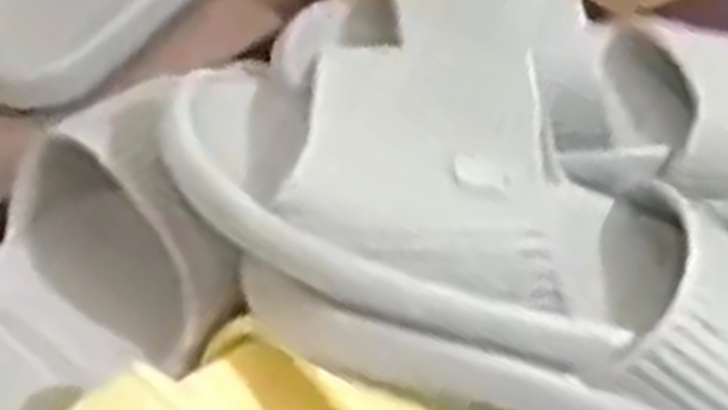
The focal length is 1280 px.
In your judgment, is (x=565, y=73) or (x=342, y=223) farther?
(x=565, y=73)

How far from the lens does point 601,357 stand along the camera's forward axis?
0.469m

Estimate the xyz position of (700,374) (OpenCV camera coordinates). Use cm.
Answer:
(12.5, 6.3, 47.4)

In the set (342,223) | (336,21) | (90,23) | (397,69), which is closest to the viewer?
(342,223)

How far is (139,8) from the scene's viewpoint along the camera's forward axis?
681mm

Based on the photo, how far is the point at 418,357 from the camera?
0.474 meters

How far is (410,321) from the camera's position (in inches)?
18.25

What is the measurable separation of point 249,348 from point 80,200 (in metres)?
0.096

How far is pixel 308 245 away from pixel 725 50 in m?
0.287

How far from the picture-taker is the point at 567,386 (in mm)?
474

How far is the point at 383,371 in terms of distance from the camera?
0.477 meters

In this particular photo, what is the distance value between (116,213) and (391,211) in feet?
0.460

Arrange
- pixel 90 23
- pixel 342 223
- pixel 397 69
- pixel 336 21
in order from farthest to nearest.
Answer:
pixel 90 23, pixel 336 21, pixel 397 69, pixel 342 223

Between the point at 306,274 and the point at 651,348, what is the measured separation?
0.129m

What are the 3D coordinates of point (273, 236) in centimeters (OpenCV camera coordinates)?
(-3.3, 1.1, 46.3)

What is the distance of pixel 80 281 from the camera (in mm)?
532

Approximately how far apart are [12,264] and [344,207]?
155mm

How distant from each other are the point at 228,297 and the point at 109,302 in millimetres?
66

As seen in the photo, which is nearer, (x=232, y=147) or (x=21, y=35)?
(x=232, y=147)

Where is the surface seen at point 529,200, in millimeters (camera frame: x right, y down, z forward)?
(62, -2, 477)

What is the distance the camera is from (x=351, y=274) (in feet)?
1.489

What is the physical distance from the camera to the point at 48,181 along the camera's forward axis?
52.4 centimetres
